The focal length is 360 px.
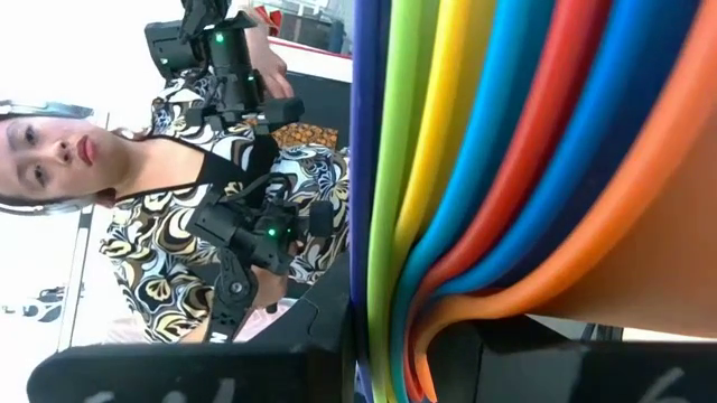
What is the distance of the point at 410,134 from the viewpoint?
0.206 feet

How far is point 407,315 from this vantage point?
7.7 centimetres

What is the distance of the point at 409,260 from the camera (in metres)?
0.073

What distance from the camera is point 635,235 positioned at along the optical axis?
6.2 cm

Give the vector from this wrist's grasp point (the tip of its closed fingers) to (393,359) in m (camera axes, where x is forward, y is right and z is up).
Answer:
(-0.027, -0.002, -0.018)

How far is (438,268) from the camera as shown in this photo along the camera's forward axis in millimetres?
70

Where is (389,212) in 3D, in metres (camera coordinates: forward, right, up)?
(0.068, 0.006, -0.002)

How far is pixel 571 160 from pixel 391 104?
29 millimetres

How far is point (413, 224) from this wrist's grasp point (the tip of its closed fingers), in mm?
43

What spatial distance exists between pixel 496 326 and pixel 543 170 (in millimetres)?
28

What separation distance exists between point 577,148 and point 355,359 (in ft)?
0.210

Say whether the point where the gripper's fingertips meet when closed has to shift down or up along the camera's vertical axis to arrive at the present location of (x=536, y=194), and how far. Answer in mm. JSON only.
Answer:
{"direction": "up", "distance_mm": 20}

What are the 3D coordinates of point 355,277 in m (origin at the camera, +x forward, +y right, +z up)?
(0.077, 0.000, -0.016)

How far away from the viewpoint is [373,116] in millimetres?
64

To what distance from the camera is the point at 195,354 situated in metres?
0.034

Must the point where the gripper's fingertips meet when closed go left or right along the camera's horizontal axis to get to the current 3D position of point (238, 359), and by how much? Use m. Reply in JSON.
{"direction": "left", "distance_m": 0.022}

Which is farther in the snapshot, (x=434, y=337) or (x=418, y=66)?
(x=434, y=337)

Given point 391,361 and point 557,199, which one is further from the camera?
point 391,361

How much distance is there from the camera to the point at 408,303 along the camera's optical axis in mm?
76

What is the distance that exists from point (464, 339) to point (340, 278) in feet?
0.099

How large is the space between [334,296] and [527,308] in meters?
0.036

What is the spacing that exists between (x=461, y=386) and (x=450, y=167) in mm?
44

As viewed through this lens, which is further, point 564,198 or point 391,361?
point 391,361

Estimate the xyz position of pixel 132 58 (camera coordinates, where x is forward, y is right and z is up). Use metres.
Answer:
(2.169, -1.342, 0.865)

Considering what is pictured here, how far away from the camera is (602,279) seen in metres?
0.067
